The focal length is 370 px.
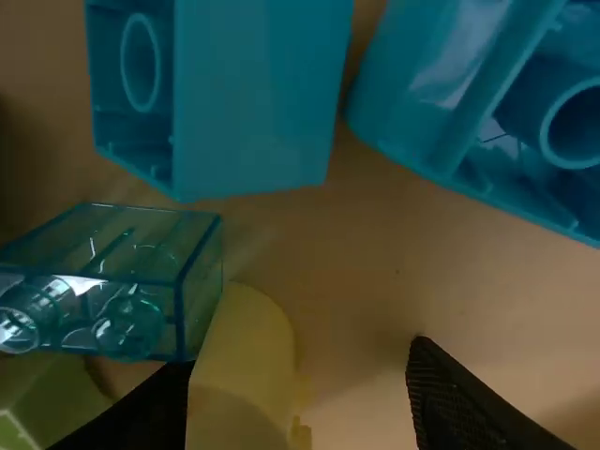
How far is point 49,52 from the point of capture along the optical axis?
71 mm

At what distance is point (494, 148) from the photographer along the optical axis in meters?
0.071

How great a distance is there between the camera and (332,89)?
0.059 metres

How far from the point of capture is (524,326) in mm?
92

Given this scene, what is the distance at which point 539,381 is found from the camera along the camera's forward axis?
0.098 meters

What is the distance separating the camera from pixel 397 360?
3.80 inches

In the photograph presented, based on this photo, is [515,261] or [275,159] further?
[515,261]

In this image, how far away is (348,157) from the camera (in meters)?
0.077

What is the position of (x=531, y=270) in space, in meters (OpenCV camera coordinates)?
(0.053, 0.010, 0.086)

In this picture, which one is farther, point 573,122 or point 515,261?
point 515,261

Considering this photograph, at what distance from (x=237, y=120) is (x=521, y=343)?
9.0 centimetres

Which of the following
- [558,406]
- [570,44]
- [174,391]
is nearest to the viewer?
[570,44]

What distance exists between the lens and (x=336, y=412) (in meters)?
0.104

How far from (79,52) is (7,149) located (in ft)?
0.089

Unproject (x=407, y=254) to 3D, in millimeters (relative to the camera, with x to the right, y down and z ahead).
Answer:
(23, 6, 85)

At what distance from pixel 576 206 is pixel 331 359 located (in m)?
0.065

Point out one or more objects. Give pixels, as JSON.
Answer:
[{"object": "transparent block", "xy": [94, 281]}]

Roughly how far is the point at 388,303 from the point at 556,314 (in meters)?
0.042
